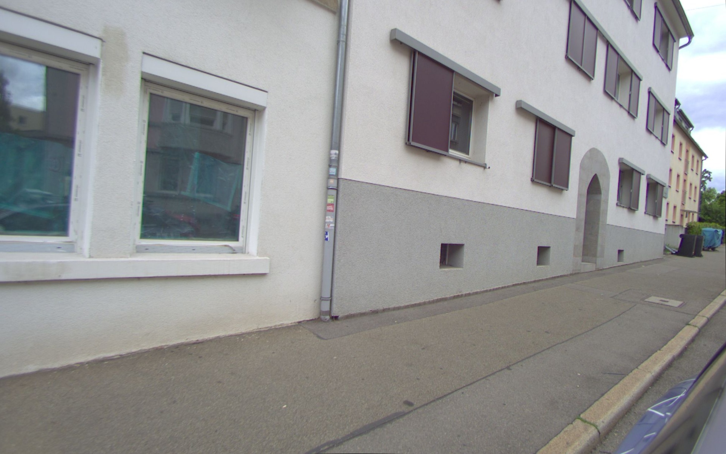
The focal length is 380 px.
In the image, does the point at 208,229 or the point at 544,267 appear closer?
the point at 208,229

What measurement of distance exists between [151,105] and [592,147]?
33.4ft

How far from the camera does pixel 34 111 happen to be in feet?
9.64

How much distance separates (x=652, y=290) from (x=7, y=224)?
10093 mm

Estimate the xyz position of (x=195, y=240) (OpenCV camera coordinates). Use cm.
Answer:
(-165, 17, 382)

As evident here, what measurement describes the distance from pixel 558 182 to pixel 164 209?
7838mm

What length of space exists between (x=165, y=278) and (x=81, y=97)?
1636 mm

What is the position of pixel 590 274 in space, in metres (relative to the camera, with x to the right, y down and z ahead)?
(5.79, 1.24, 9.37)

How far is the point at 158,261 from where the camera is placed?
3.39 m

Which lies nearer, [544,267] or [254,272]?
[254,272]

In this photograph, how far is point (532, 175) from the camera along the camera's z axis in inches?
302

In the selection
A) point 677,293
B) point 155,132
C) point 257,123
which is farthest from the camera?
point 677,293

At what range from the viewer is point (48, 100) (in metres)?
2.98

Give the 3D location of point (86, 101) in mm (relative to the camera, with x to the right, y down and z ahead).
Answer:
(-2290, -981, 3164)

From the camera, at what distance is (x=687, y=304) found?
667cm

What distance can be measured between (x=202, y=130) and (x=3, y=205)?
1.66 metres

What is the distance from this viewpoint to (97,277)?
3.09m

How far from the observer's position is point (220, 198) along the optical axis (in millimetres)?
3967

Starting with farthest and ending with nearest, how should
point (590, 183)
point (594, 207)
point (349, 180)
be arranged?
point (594, 207), point (590, 183), point (349, 180)

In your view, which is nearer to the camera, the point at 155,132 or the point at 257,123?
the point at 155,132

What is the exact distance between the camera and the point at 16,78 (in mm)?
2875

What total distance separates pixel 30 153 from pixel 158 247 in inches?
46.6

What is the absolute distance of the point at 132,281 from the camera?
330 cm
